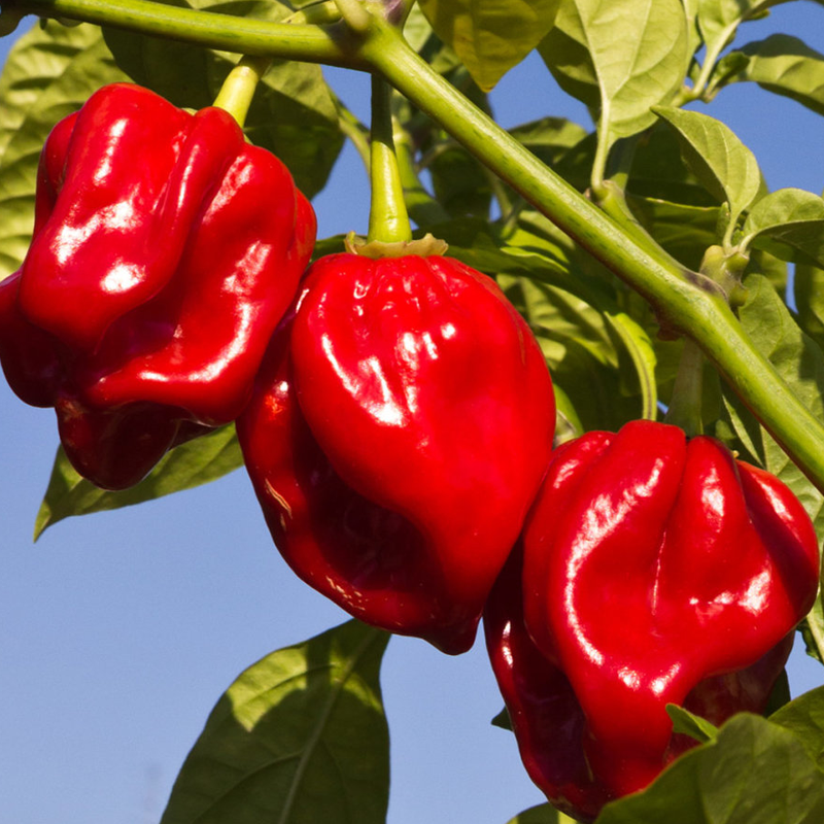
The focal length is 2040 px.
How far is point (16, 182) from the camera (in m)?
0.32
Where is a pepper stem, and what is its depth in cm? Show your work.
Location: (385, 173)
Edge pixels: (375, 74), (389, 241)
Apparent size = √((389 − 375)² + (241 − 74)²) = 168 px
True size ≈ 2.0 cm
Distance = focal length × true size / apparent size = 2040 × 2.0 / 168 = 24.3 cm
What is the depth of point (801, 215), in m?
0.25
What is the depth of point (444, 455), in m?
0.22
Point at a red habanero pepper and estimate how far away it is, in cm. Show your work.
Location: (399, 440)
Edge pixels: (396, 258), (405, 631)
Apparent size = √((405 − 396)² + (631 − 258)²) = 373 px
True size ≈ 4.2 cm
Distance = focal length × true size / apparent size = 2040 × 4.2 / 373 = 23.0 cm
